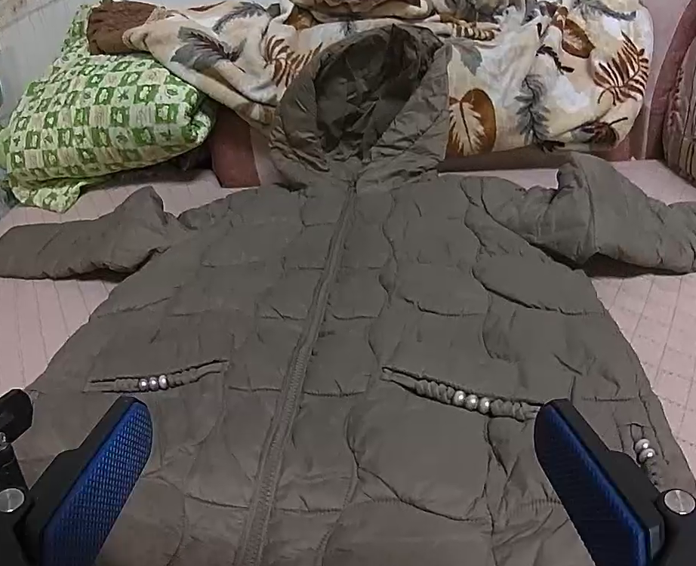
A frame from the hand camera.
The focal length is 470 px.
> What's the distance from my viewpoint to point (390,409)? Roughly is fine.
Around 31 cm.
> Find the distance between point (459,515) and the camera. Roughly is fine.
Its depth is about 23 cm.
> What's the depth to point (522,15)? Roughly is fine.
Point (522,15) sits about 77 cm away.
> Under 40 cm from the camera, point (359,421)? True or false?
True
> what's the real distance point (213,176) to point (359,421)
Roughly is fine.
Roughly 70 cm in a straight line.
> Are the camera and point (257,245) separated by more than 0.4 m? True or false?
True
